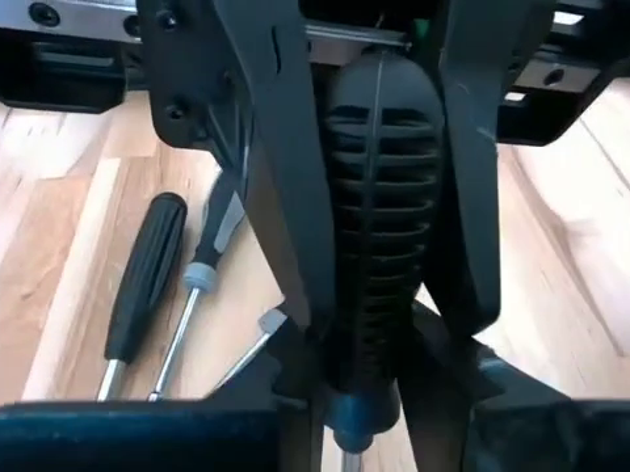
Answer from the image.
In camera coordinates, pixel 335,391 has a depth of 9.5 centimetres.
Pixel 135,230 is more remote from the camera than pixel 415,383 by 23.4 centimetres.
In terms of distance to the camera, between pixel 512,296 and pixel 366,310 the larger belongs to pixel 512,296.
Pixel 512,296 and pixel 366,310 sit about 24.3 centimetres from each other.
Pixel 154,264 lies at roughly 27.3 centimetres from the camera.
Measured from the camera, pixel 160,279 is 27.2 centimetres away.
